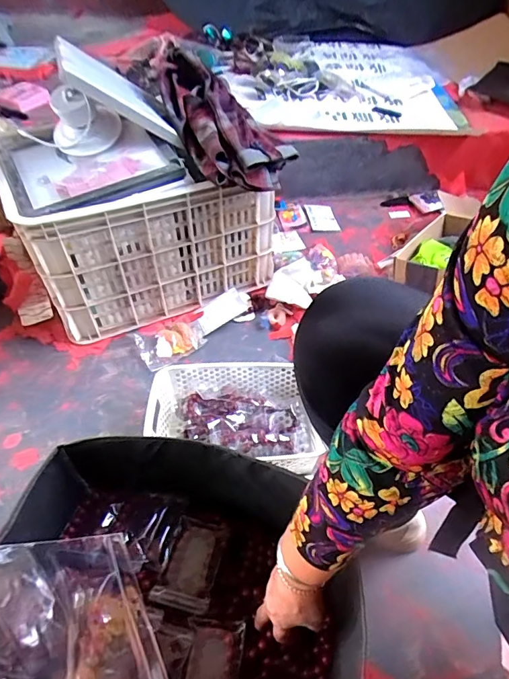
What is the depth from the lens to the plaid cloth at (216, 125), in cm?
84.8
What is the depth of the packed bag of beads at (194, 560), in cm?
61.4
